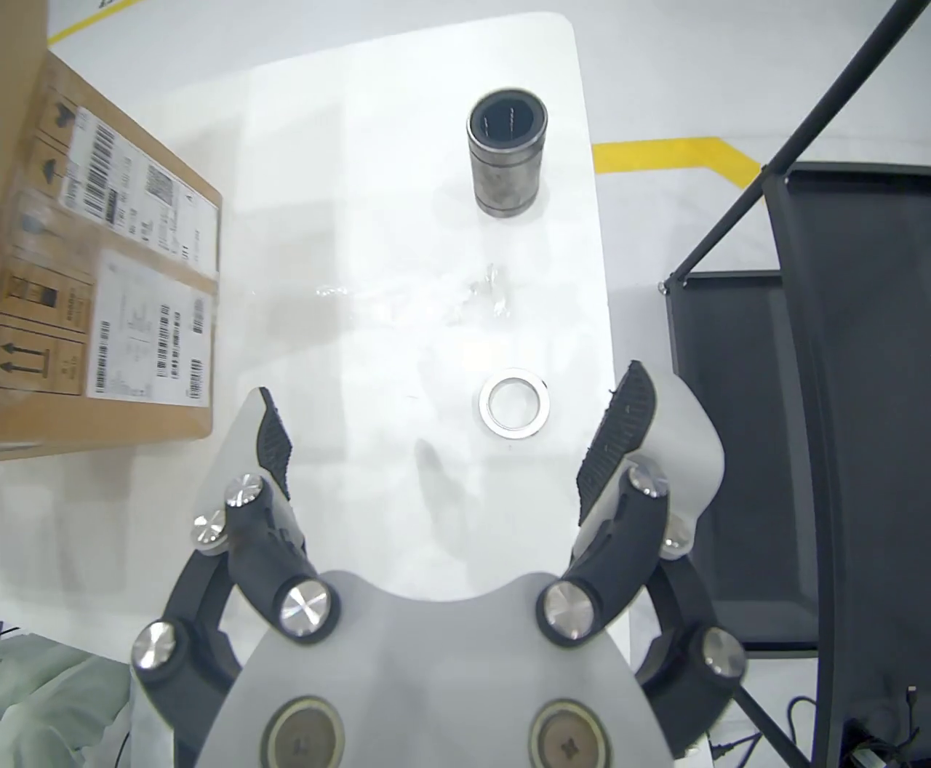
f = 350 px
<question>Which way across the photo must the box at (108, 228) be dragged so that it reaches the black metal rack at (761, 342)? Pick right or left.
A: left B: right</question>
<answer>B</answer>
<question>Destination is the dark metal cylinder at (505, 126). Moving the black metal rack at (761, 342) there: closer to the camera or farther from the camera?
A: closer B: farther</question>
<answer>A</answer>
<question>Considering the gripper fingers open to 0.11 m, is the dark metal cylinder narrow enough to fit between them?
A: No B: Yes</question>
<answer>B</answer>
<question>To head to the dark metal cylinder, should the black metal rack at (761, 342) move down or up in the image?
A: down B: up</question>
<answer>B</answer>
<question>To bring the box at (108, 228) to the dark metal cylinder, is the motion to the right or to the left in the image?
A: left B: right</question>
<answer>B</answer>
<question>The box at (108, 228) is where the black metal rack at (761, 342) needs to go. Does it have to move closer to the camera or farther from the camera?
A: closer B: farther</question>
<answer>A</answer>
